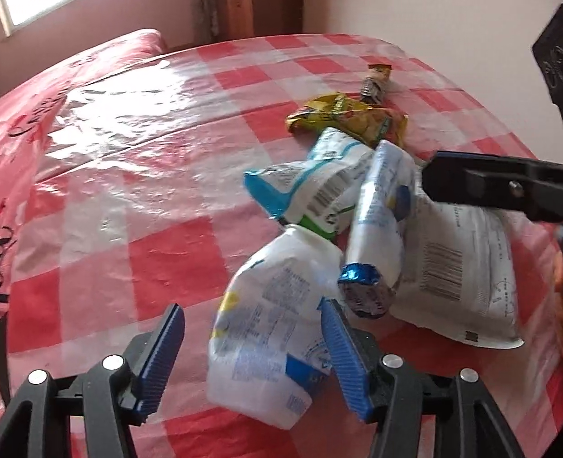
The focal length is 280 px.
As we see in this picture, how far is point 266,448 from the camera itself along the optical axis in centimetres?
9.9

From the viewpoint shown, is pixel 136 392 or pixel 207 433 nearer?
pixel 136 392

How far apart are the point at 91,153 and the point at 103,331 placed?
179 millimetres

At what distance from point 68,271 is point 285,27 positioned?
65.21 inches

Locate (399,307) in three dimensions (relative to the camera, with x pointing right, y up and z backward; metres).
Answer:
(0.060, -0.039, -0.127)

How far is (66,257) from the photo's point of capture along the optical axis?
5.88 inches

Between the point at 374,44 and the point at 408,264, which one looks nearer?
the point at 408,264

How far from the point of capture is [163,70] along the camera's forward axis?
316 millimetres

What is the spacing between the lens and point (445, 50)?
62.8 cm

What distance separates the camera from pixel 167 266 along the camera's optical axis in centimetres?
15.2

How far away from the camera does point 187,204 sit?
17.9 centimetres

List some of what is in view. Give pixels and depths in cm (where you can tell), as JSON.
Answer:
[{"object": "trash", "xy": [347, 213]}, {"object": "flat white pouch", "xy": [460, 276], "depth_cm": 12.8}, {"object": "checked plastic sheet", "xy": [121, 145], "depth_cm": 21.8}]

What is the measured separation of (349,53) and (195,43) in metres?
2.299

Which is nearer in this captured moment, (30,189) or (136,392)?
(136,392)

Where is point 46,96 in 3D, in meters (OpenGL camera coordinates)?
(-0.769, 0.463, -0.598)

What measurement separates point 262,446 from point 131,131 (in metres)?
0.276

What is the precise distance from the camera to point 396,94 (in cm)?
29.0

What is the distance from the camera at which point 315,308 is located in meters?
0.110
